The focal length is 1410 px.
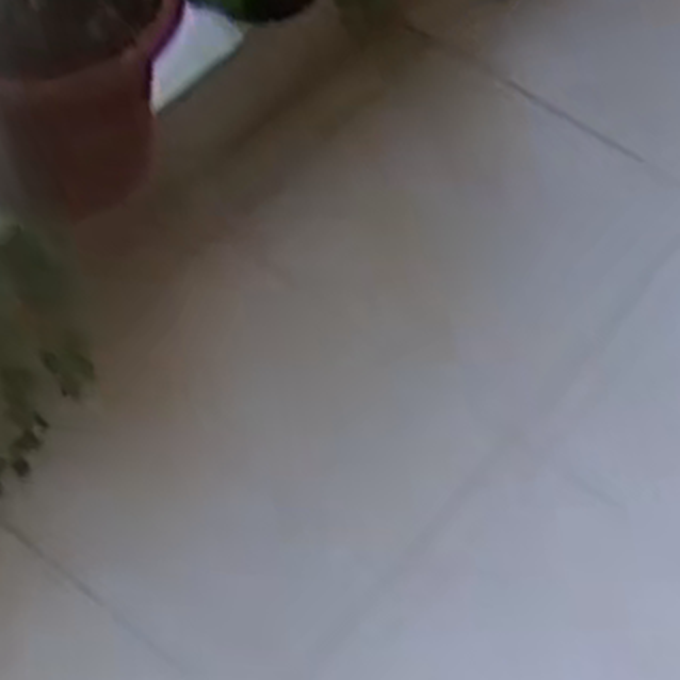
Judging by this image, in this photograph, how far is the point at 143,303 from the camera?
3.393 feet

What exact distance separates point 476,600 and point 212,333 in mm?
281

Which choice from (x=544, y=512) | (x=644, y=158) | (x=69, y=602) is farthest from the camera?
(x=644, y=158)

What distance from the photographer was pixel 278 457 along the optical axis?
104.7cm

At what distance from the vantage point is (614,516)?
1.092 meters

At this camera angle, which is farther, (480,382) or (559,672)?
(480,382)

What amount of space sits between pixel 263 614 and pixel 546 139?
46.6 cm

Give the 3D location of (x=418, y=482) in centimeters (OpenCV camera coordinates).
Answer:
(6.0, 10.9, 107.7)

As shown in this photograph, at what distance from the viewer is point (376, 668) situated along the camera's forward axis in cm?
99.0

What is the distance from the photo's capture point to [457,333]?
112.6 centimetres

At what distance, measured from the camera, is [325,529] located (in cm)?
103.0

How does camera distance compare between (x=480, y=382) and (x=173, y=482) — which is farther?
(x=480, y=382)

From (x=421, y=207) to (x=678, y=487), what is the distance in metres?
0.300

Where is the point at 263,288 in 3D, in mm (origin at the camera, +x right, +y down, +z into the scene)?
(-59, -39, 1091)

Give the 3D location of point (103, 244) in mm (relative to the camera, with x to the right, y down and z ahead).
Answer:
(-169, -68, 1014)

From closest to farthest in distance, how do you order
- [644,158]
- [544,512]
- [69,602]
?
[69,602]
[544,512]
[644,158]

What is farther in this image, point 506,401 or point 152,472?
point 506,401

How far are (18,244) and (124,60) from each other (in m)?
0.150

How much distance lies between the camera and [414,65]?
1.244 meters

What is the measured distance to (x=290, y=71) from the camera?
1.163 m

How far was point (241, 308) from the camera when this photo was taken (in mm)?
1079

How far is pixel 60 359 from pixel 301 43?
348 mm

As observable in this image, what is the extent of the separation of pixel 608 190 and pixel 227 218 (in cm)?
32.8
